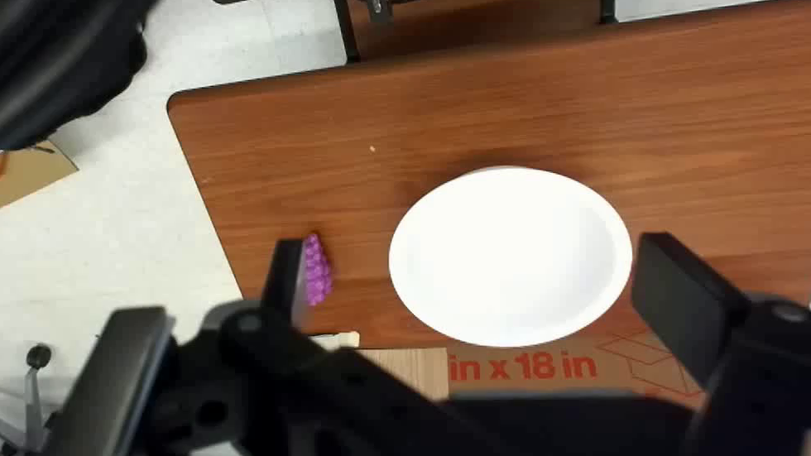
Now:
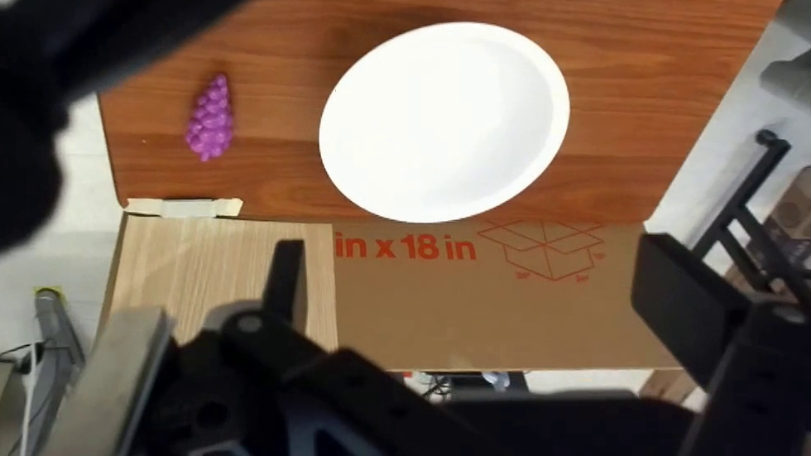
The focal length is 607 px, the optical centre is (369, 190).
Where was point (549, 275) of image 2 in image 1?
[679, 389]
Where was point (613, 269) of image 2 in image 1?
hidden
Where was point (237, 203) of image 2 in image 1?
[355, 335]
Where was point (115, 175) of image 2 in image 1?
hidden
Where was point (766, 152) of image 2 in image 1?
out of view
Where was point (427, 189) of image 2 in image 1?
[513, 313]
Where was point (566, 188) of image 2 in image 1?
hidden
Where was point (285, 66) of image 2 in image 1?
[365, 218]
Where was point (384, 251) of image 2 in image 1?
[498, 372]
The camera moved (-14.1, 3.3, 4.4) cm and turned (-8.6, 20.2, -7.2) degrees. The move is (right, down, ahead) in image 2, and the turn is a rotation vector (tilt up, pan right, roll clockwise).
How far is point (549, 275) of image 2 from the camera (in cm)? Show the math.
In image 1: (679, 389)
Lens distortion: small
Corrected for the turn = (679, 389) rotated by (8.6, -20.2, 7.2) degrees = (418, 297)
Shift in x = 418 - 549 = -131 px
Pixels from centre = 418 - 369 = 49 px
Depth = (focal length * move right - pixels from centre * move ahead) / shift = (607 * (-14.1) - 49 * 4.4) / (-131) = (-8558.7 - 215.6) / (-131) = -8774.3 / (-131) = 67.0 cm
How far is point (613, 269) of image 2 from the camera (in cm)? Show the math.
In image 1: hidden, so can't triangulate
Estimated depth: about 68.6 cm
